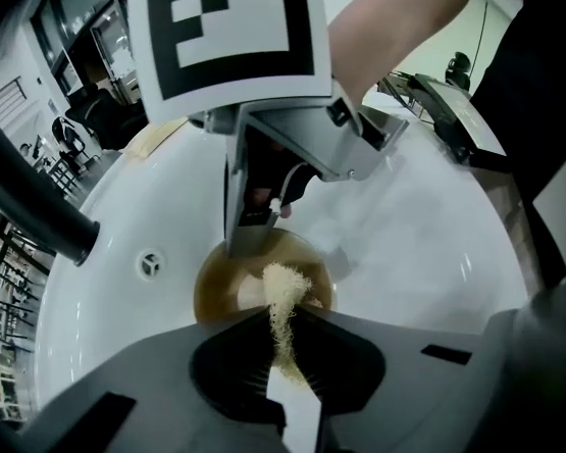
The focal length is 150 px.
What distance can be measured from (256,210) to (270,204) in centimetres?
1.2

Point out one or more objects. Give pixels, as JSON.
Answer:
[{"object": "brown bowl", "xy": [226, 288]}]

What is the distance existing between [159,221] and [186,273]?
5.5 centimetres

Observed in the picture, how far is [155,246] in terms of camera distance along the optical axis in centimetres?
11.2

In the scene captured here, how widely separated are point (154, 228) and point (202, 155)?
0.317 ft

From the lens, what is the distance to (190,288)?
127 millimetres

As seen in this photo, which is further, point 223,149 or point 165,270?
point 223,149

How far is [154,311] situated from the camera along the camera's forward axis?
0.094 m

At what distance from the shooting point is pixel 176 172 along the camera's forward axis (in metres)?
0.143

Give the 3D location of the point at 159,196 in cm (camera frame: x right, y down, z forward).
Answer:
(-12.2, -3.1, 12.7)

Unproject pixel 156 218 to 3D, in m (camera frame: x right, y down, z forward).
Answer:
(-0.117, -0.008, 0.119)

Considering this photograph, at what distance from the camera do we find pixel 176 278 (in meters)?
0.123

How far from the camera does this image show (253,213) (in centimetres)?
11.4

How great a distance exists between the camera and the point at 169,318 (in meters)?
0.103

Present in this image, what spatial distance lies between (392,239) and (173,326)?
24.0 cm

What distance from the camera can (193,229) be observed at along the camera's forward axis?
139 millimetres
